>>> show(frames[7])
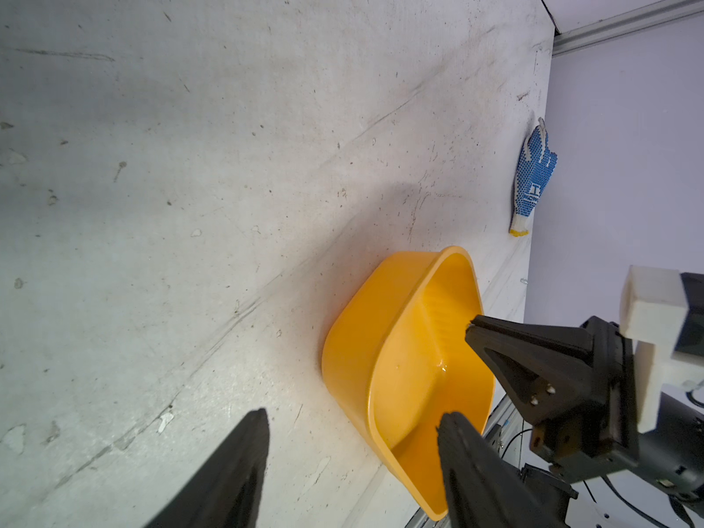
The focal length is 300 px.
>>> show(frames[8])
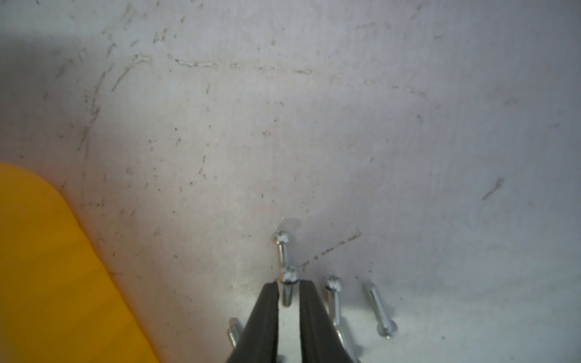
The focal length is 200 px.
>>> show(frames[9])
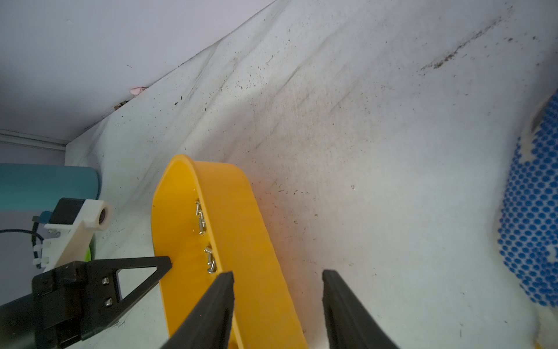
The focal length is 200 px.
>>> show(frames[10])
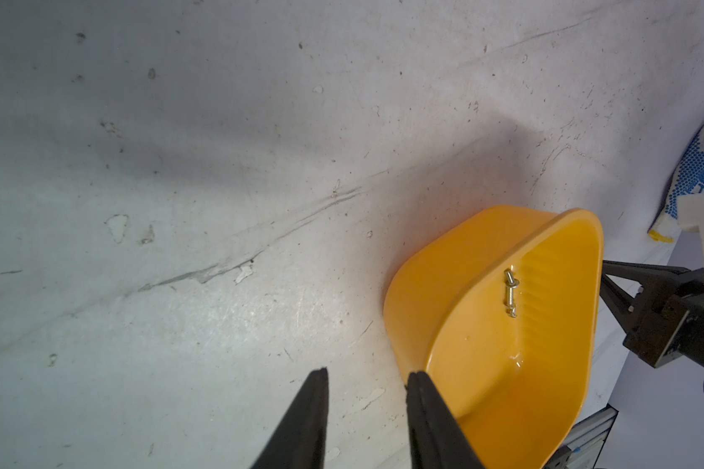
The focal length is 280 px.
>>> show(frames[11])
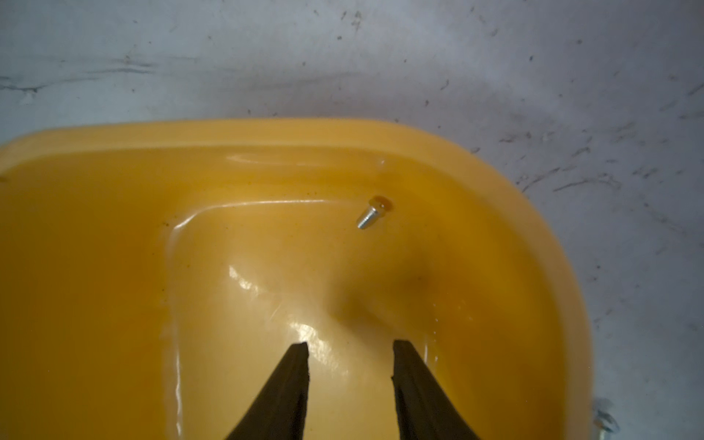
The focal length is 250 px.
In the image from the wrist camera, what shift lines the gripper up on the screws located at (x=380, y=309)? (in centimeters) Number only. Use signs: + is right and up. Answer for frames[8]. [+4.7, -1.5]
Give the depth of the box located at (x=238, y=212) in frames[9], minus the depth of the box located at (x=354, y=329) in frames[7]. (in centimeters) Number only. -3.8
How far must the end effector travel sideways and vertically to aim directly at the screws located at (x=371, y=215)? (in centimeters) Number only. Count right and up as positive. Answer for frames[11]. [+1.0, +3.7]
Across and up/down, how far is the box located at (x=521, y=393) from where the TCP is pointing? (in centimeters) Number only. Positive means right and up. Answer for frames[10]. [+16.1, -19.6]
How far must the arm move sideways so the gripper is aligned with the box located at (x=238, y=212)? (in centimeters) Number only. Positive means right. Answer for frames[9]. -3.4
